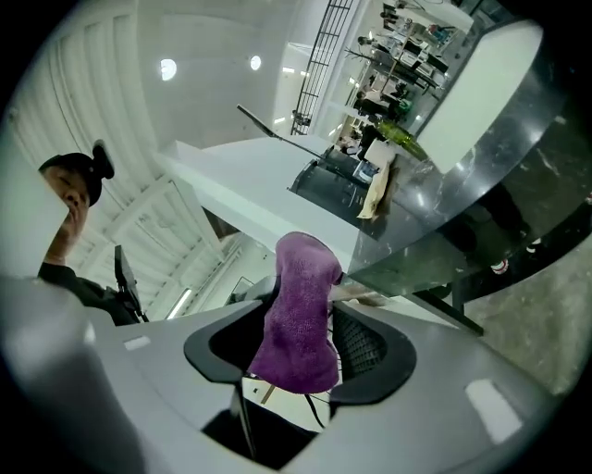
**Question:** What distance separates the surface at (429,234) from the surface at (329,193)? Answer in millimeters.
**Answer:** 1148 mm.

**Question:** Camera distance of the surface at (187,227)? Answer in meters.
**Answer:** 2.099 m.

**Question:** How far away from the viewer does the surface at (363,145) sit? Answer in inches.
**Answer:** 112.9 in.

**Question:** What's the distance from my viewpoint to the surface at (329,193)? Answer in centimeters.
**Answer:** 122.8 cm.

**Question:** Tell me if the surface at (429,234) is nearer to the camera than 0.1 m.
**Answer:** No.

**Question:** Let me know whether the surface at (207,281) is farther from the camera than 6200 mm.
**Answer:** No.

